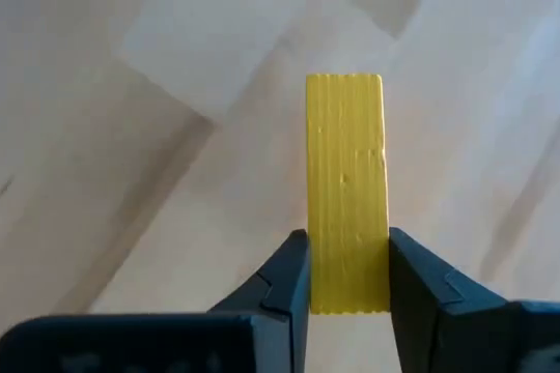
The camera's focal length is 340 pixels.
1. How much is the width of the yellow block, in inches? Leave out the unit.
0.8
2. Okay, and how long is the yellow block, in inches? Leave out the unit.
2.5
